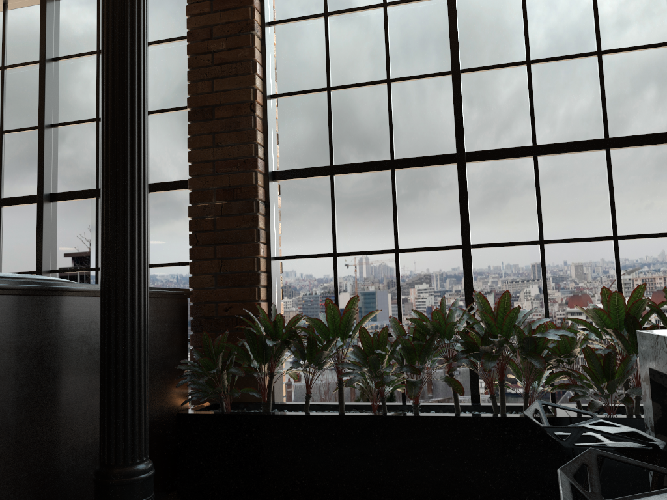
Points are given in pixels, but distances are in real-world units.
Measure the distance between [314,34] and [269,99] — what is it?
0.52 meters

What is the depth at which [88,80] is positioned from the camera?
4.20m

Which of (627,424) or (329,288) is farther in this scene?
(329,288)

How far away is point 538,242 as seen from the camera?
332cm

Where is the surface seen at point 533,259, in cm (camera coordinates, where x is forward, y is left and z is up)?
(332, -115, -5)

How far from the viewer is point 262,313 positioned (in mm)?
3160

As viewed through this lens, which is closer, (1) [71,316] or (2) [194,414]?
(1) [71,316]

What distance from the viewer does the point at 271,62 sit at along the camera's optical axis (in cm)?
385

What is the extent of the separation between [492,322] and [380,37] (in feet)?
6.47

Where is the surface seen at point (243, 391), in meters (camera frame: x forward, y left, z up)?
(3.21, 0.50, -0.79)

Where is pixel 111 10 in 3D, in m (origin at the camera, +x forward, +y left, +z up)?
(2.60, 1.00, 1.08)

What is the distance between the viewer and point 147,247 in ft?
8.54

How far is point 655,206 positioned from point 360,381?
6.39 ft

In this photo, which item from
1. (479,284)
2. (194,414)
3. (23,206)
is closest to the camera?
(194,414)

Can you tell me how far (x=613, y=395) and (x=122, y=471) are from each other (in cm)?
252

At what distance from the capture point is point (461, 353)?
2812 mm

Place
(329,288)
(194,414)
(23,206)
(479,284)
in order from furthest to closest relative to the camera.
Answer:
(23,206), (329,288), (479,284), (194,414)

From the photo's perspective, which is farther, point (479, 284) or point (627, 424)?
point (479, 284)

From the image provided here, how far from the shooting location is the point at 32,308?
2335mm

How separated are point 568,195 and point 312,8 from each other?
203cm

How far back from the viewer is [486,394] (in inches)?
131

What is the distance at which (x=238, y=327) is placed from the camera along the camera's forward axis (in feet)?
11.0

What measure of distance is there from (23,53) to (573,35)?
3886mm
